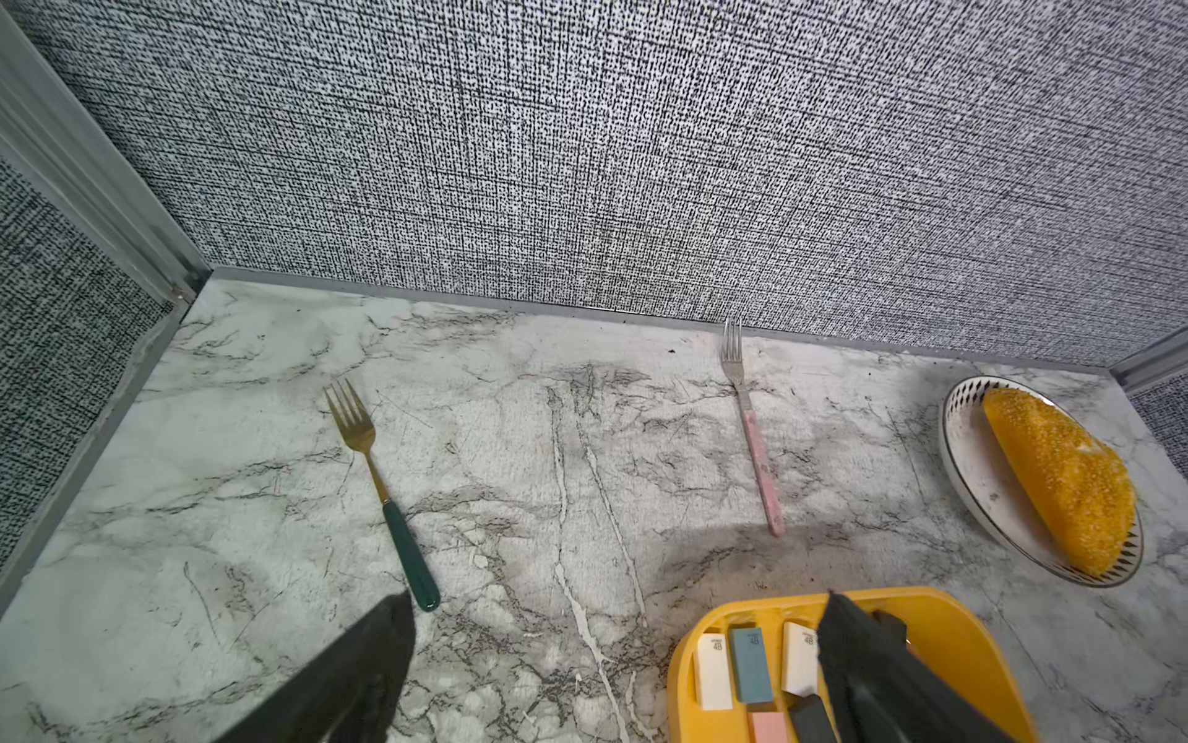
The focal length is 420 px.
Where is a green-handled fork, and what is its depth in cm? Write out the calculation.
Position in the image: (348, 411)
Edge pixels: (337, 385), (436, 607)
Apparent span = √((436 − 337)² + (607 − 385)²) = 243 px
Physical span ≈ 19.6 cm
Distance = focal length × physical span ÷ apparent span = 420 × 19.6 ÷ 243 = 33.9 cm
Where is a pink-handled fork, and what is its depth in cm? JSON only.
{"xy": [732, 336], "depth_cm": 46.4}
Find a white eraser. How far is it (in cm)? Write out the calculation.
Position in the image: (798, 636)
Edge pixels: (799, 695), (801, 625)
Apparent span = √((801 − 799)² + (695 − 625)²) = 70 px
Physical span ≈ 1.4 cm
Distance = focal length × physical span ÷ apparent span = 420 × 1.4 ÷ 70 = 8.4 cm
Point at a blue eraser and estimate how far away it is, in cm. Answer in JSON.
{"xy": [748, 654], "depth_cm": 30.0}
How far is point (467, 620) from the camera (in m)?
0.297
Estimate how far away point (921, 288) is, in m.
0.469
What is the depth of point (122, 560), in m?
0.279
